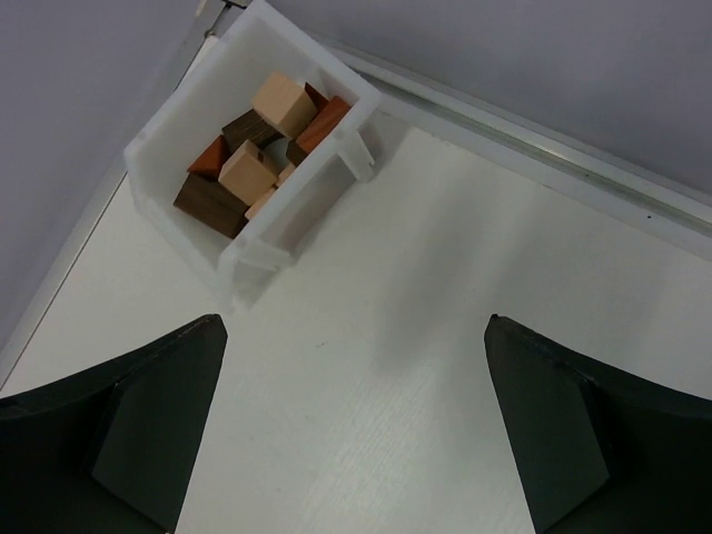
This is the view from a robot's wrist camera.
<question>What is the Euclidean distance between the dark brown block at pixel (248, 127) and the plain tan wood block at pixel (283, 102)? Answer in cm. No need to be exact.</question>
<answer>Roughly 5 cm in a straight line.</answer>
<question>Is the breadth of the plain tan wood block at pixel (283, 102) smaller than 3 cm? Yes or no?</question>
<answer>no</answer>
<question>From the camera, how far is the white plastic tray? Answer in cm. No need to be exact.</question>
<answer>The depth is 32 cm.</answer>
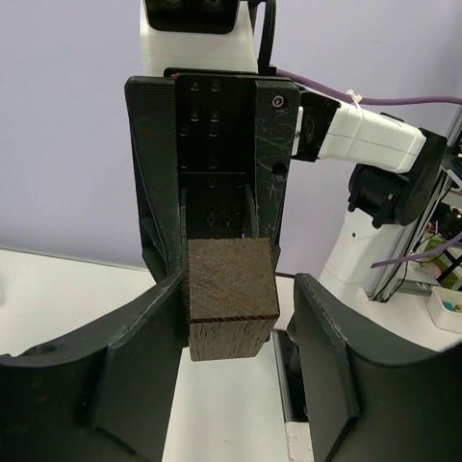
<question>From the camera, how far is the dark brown notched wood block? Answer in cm. No need to be exact.</question>
<answer>The depth is 12 cm.</answer>
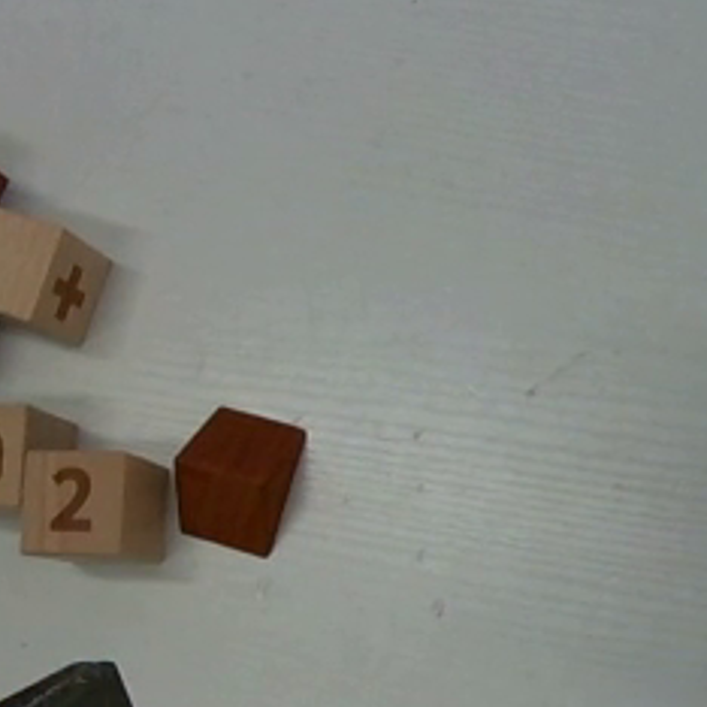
<question>From the camera, how far is the dark brown block at pixel (237, 466)? Answer in cm. No need to be exact.</question>
<answer>The depth is 34 cm.</answer>
